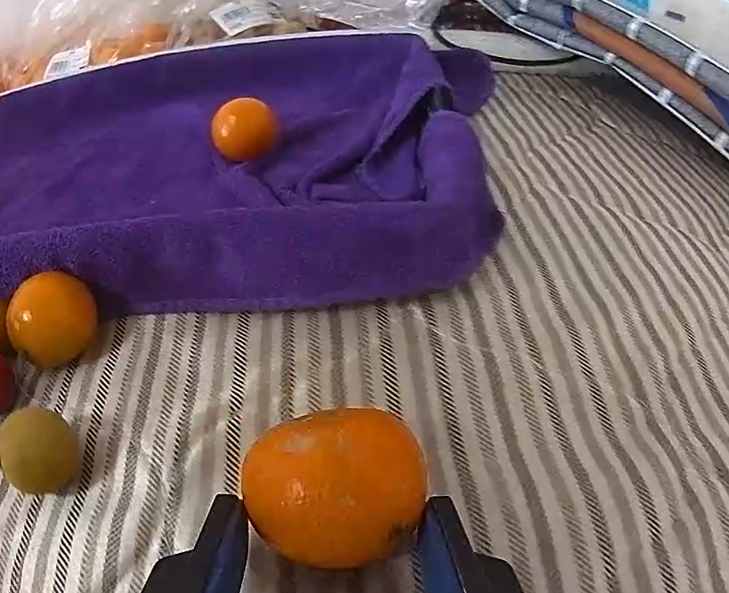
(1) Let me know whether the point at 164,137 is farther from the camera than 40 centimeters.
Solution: nope
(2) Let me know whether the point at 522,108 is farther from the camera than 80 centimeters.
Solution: nope
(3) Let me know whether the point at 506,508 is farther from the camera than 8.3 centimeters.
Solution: yep
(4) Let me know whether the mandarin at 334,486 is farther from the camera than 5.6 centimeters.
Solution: yep
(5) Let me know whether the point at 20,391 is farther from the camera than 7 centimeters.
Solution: yep
